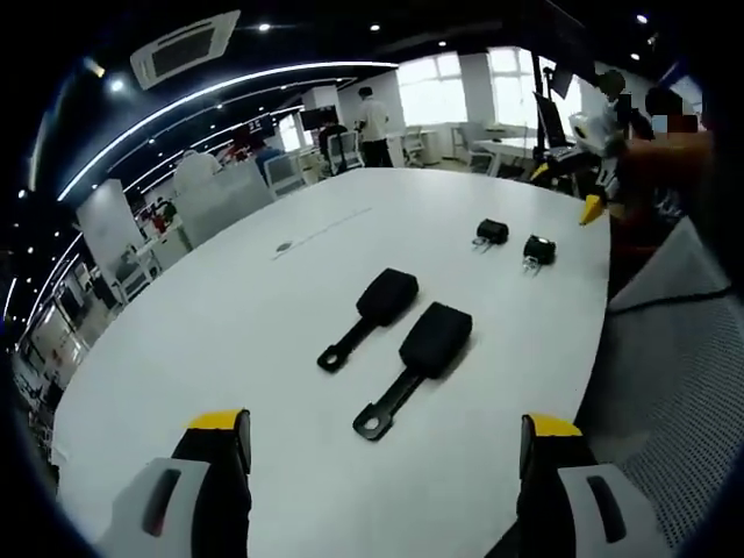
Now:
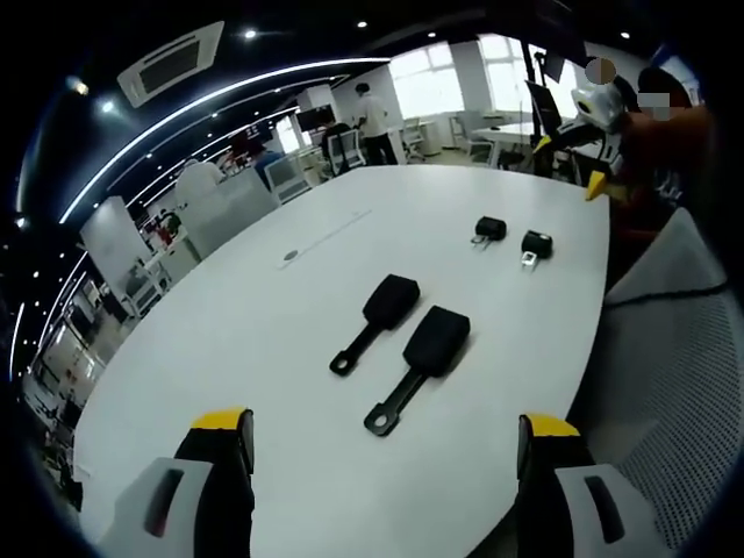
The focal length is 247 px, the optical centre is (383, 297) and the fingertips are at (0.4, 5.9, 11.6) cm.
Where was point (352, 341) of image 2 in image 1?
[344, 335]
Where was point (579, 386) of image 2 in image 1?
[585, 390]
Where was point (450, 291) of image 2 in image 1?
[450, 289]
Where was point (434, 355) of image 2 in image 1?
[433, 353]
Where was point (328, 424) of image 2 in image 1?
[315, 425]
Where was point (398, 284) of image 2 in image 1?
[395, 278]
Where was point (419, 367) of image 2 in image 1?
[416, 367]
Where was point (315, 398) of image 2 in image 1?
[302, 396]
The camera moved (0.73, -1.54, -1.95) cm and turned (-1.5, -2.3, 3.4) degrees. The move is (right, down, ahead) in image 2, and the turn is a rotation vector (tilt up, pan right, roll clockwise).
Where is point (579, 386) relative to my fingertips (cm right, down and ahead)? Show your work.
Same point in image 1: (585, 390)
Lens distortion: too large to triangulate
Depth by eye ~ 18.5 cm
Right of the camera ~ 20.4 cm
Down from the camera ~ 9.3 cm
From the fingertips = (right, down, depth) - fingertips = (20.4, 9.3, 18.5) - (0.4, 5.9, 11.6) = (20.0, 3.4, 6.9) cm
Is that point where the fingertips would close? no
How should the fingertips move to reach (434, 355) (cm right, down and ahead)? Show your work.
Same point in image 1: (433, 353)
Lens distortion: small
With the camera's turn undone = (433, 353) rotated by (1.5, 2.3, -3.4) degrees = (446, 343)
Shift in x = 446 - 434 = 12 px
Pixels from centre = 446 - 383 = 63 px
Depth = (focal length * move right - pixels from centre * move ahead) / shift = (247 * 0.73 - 63 * (-1.95)) / 12 = (180.31 - (-122.85)) / 12 = 303.16 / 12 = 25.3 cm
Right of the camera ~ 5.3 cm
Down from the camera ~ 6.1 cm
From the fingertips = (right, down, depth) - fingertips = (5.3, 6.1, 25.3) - (0.4, 5.9, 11.6) = (4.9, 0.2, 13.7) cm
Is that point where the fingertips would close? no
